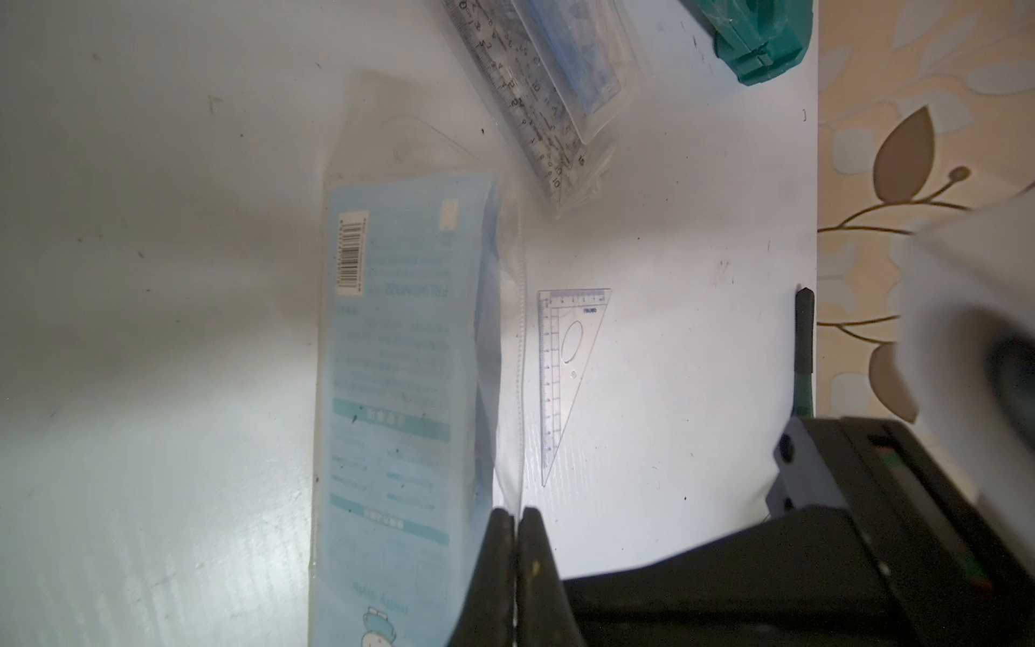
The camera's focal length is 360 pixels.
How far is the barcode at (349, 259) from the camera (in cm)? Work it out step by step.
True size ≈ 3.1 cm
Opposite edges: (347, 295), (354, 211)
Size in pixels = √((354 − 347)² + (295 − 211)²) = 84 px
Distance = focal length × true size / size in pixels = 360 × 3.1 / 84 = 13.3 cm
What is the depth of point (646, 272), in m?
0.29
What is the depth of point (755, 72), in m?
0.34
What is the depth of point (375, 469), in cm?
13.5
